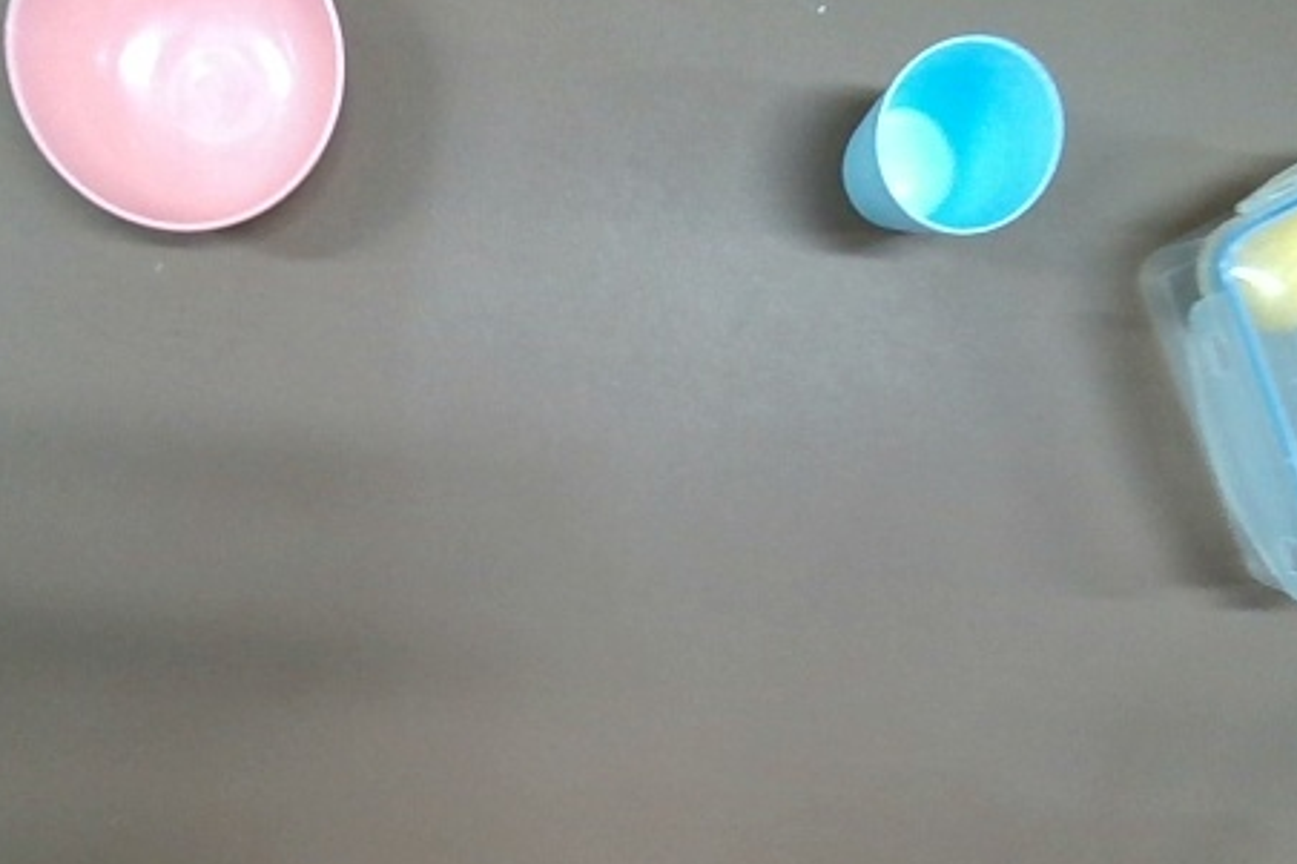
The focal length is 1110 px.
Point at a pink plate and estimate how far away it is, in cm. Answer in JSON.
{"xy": [176, 50], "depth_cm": 48.5}
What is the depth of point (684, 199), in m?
0.526
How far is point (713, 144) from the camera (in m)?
0.522
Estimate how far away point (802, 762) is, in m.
0.585
